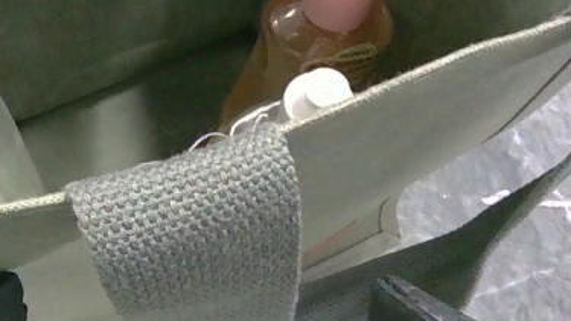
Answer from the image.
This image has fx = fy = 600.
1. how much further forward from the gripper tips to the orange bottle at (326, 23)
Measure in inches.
5.9 in
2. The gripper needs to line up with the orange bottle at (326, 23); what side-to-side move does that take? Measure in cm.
right 5.0 cm
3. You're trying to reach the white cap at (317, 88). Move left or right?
right
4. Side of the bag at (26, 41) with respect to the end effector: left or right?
left
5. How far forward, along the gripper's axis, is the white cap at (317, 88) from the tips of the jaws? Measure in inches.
4.3 in
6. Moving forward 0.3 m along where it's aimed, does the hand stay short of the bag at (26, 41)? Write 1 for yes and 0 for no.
0
